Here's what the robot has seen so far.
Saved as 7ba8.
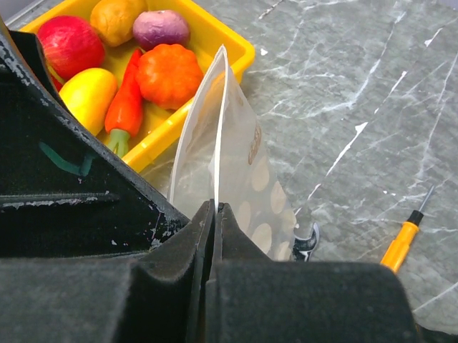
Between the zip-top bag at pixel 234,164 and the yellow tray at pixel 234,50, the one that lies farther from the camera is the yellow tray.
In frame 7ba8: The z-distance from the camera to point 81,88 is 37.3 cm.
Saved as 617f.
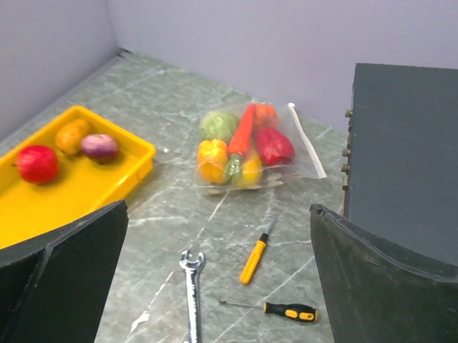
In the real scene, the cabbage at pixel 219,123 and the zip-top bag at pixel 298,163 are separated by 19.9 cm, point to point.
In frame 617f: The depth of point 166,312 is 50.9 cm.
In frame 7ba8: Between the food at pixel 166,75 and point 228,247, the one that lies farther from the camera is the food at pixel 166,75.
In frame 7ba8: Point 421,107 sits 42.8 cm from the camera.
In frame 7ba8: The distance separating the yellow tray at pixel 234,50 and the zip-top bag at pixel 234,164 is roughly 26.2 cm.
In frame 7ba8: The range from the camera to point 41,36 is 37.8 cm.
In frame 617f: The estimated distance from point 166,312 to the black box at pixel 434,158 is 44.1 cm.
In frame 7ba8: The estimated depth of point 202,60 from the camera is 44.7 cm.
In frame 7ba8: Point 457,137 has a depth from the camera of 41.2 cm.
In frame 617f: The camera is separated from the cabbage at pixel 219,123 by 64.1 cm.
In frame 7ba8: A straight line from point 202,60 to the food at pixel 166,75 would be 9.7 cm long.
